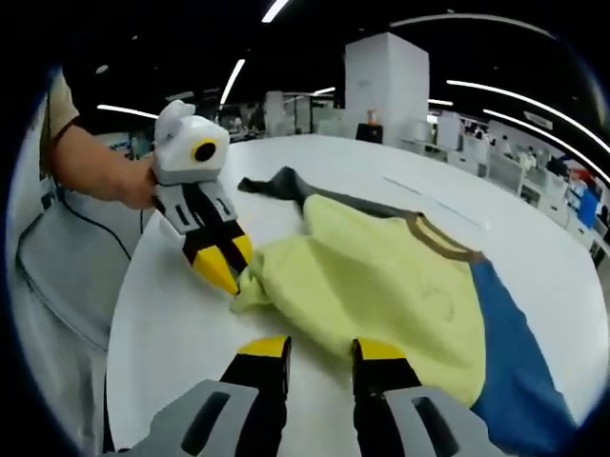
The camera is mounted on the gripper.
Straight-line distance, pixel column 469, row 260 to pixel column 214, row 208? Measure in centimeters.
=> 29.3cm
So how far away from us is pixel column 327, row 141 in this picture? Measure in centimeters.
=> 114.0cm
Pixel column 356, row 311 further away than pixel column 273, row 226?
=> no
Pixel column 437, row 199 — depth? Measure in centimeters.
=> 36.8cm
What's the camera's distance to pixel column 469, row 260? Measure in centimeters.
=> 19.3cm
